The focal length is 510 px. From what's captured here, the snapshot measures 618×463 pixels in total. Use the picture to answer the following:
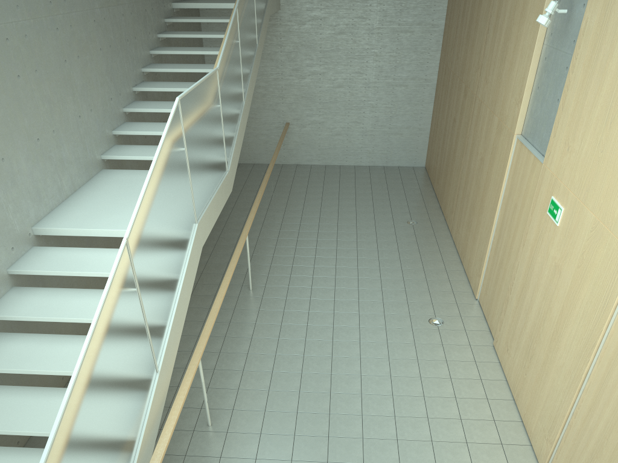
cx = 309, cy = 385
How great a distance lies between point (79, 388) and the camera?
8.61ft

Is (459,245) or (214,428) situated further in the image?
(459,245)

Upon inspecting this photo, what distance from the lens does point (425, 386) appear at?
5.44m

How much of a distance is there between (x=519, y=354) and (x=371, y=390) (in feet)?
5.00

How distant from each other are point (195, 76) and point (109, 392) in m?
9.04

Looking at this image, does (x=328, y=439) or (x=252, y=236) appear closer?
(x=328, y=439)

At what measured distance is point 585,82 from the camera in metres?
3.97

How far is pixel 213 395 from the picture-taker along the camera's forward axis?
5.32m

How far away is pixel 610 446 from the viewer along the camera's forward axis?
3474 mm

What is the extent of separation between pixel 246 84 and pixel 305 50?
172 inches

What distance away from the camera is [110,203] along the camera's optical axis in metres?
5.22

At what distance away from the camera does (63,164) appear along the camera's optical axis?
207 inches

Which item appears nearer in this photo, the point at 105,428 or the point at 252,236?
the point at 105,428

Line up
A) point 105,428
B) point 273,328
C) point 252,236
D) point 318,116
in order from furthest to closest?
point 318,116 > point 252,236 > point 273,328 > point 105,428

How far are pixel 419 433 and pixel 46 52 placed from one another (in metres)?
5.07

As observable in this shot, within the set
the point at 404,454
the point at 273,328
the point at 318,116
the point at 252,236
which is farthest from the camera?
the point at 318,116

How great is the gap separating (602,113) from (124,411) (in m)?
3.93

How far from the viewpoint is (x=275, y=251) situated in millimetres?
7999

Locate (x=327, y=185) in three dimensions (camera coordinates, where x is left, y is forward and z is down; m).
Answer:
(-0.37, 10.43, -4.06)

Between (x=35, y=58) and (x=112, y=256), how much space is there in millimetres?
1984

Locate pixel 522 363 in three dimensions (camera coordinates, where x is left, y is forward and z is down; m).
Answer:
(-2.11, 5.05, -0.21)

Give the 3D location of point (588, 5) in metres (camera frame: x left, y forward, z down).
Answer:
(-2.16, 3.98, -2.95)

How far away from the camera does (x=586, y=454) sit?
3.79 metres
